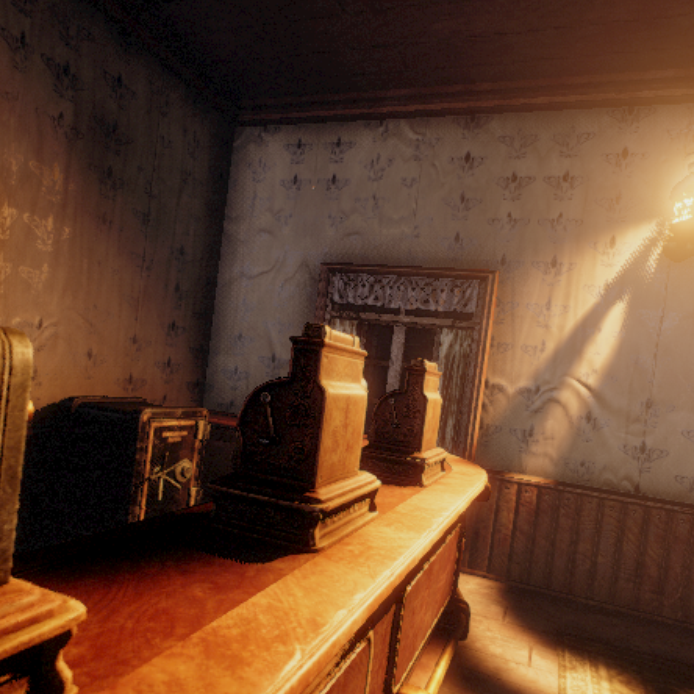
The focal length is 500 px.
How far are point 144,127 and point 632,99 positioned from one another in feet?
12.2

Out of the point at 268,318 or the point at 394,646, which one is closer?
the point at 394,646

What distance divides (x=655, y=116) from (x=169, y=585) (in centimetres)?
438

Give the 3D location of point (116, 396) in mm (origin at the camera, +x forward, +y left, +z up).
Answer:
(4136, 1823, -416)

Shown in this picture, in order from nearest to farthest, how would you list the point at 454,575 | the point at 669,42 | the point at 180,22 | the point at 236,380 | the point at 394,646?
the point at 394,646 < the point at 454,575 < the point at 669,42 < the point at 180,22 < the point at 236,380

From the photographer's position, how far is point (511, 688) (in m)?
2.30

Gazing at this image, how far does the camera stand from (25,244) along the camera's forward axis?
3.46 meters

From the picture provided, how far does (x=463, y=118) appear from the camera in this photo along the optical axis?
4.33m

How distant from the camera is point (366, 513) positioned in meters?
1.70

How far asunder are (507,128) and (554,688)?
3.96m

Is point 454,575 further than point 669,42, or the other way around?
point 669,42

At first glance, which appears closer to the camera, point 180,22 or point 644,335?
point 644,335

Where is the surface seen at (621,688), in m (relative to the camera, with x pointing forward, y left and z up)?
(2.34, -1.43, -1.79)

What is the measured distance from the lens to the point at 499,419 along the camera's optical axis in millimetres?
3908

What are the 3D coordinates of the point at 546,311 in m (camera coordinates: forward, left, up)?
(3.87, -1.58, 0.26)

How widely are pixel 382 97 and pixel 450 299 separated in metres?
1.87

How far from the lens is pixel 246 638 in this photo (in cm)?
83

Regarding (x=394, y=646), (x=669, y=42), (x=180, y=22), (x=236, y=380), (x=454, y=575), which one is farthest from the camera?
(x=236, y=380)

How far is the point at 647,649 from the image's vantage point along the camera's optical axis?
2.82 m

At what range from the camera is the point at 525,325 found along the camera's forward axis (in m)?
3.92

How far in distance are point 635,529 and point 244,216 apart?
4.36m

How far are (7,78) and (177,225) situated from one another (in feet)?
4.95

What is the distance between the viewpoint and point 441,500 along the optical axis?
6.68ft
